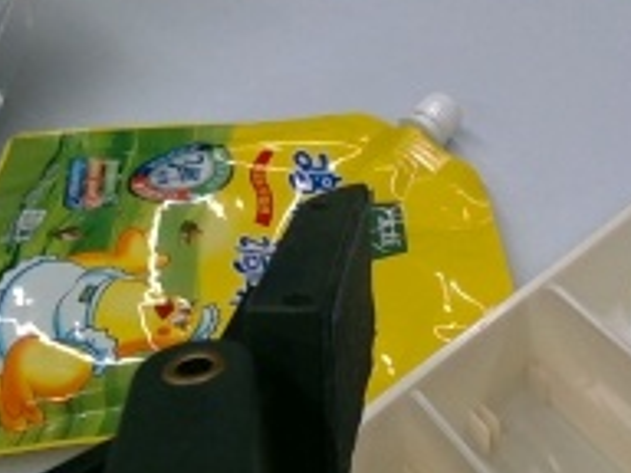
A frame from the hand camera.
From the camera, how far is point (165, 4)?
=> ~43.3cm
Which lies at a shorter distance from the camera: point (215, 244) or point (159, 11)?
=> Point (215, 244)
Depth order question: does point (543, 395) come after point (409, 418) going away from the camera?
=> Yes
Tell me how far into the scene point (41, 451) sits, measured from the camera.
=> ~24.9cm
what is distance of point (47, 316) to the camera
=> ~26.1cm
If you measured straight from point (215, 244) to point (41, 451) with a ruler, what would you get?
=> ~8.6cm
